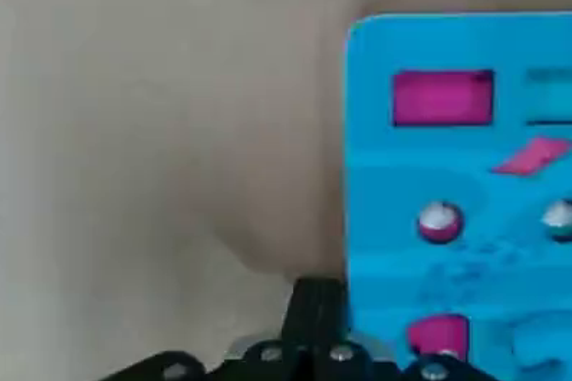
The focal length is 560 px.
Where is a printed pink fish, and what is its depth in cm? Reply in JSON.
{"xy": [541, 150], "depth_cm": 13.6}
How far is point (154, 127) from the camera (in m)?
0.144
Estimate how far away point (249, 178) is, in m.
0.147
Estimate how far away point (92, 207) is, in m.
0.149
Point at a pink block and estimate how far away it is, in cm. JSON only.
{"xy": [447, 98], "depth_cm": 13.5}
